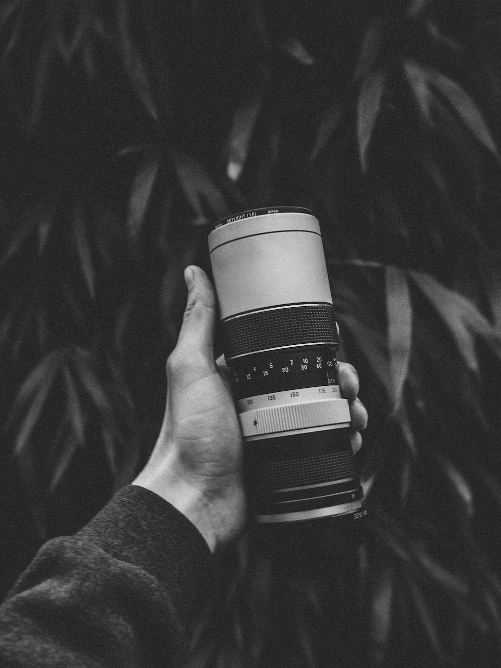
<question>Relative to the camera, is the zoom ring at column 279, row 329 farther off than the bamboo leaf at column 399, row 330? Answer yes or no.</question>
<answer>No</answer>
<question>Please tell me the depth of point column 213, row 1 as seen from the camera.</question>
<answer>713 millimeters.</answer>
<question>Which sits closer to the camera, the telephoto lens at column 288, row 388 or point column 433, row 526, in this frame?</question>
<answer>The closer one is the telephoto lens at column 288, row 388.</answer>
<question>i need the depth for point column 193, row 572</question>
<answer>About 497 millimeters.</answer>
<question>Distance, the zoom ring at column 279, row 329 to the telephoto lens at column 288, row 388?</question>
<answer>Somewhere around 34 millimeters.</answer>
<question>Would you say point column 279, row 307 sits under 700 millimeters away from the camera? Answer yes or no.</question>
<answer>Yes</answer>
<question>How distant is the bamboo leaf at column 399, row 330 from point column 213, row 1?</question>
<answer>That's roughly 301 millimeters.</answer>
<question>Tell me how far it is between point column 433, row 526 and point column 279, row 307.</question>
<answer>Roughly 330 millimeters.</answer>
